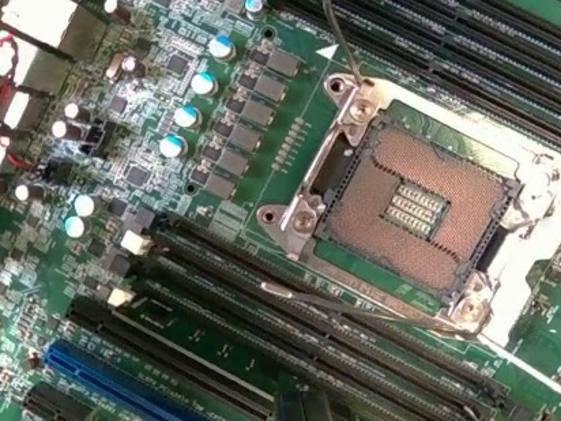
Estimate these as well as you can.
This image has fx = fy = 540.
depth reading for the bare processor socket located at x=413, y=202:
20.6 cm
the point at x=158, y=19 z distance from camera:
20.6 cm
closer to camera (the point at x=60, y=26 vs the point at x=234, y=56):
the point at x=60, y=26
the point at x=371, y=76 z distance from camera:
20.2 cm
